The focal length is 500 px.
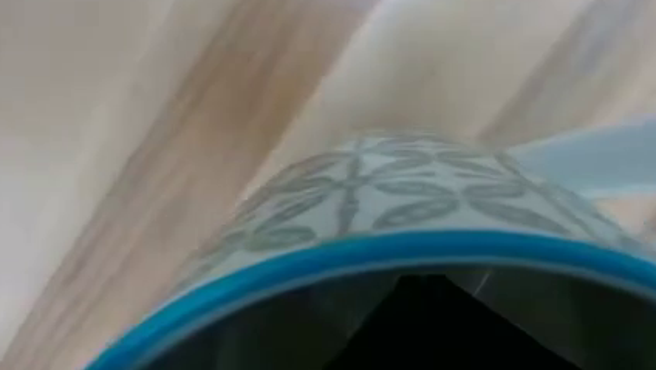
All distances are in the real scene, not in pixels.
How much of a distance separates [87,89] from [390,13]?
0.081 meters

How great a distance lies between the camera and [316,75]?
5.14 inches

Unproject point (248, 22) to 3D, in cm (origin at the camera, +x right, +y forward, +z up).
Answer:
(-1.9, 12.9, 4.0)

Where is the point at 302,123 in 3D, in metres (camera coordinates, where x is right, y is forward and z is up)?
(-0.006, 0.134, 0.016)

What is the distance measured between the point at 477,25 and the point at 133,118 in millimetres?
92

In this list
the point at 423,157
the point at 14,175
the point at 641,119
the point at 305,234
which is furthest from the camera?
the point at 14,175

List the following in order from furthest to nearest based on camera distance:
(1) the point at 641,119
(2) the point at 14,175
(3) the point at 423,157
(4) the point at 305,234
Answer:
(2) the point at 14,175, (1) the point at 641,119, (3) the point at 423,157, (4) the point at 305,234

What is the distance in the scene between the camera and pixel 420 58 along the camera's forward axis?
127 millimetres

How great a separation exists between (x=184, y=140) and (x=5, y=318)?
8.4cm

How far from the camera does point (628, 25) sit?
119 millimetres

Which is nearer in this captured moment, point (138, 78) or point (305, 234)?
point (305, 234)

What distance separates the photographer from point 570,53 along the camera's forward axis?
4.80 inches

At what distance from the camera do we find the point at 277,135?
0.136m

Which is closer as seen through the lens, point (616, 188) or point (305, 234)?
point (305, 234)

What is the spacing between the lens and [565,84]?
124mm

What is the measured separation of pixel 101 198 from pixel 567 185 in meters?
0.129

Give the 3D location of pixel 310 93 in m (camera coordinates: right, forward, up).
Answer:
(-0.004, 0.132, 0.023)

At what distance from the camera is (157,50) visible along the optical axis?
5.26 inches

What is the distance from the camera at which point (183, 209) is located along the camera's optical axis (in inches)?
5.71

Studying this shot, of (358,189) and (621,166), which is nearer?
(358,189)

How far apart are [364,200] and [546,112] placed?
0.248ft

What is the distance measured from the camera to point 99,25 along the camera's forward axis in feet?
0.439
